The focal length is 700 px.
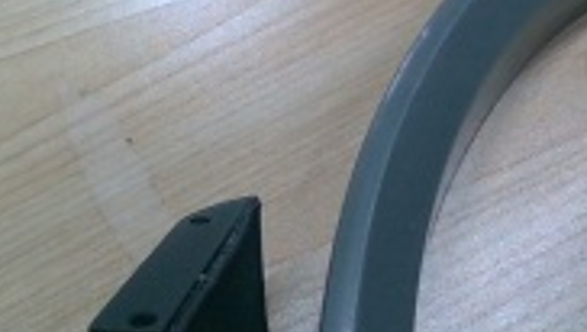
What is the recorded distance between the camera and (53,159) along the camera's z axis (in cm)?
13.0

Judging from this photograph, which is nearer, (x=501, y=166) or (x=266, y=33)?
(x=501, y=166)

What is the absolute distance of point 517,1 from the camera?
0.374 feet

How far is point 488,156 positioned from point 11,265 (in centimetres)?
8.2

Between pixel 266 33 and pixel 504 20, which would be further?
pixel 266 33

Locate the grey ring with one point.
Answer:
[401,307]

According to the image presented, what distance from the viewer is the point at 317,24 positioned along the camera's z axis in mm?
144

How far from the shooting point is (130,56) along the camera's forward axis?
142mm

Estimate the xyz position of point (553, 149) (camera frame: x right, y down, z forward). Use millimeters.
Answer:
(48, -3, 124)

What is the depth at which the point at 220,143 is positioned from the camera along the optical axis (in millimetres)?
129

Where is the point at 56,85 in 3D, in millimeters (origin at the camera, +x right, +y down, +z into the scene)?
(-43, -15, 139)

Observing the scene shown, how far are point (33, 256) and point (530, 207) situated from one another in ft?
0.270

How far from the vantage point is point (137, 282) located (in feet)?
0.250

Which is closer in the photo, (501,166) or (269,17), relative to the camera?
(501,166)

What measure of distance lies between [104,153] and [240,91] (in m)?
0.026

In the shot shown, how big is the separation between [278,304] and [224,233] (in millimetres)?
29

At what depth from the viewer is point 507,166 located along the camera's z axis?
12.2 centimetres

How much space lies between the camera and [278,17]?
146mm
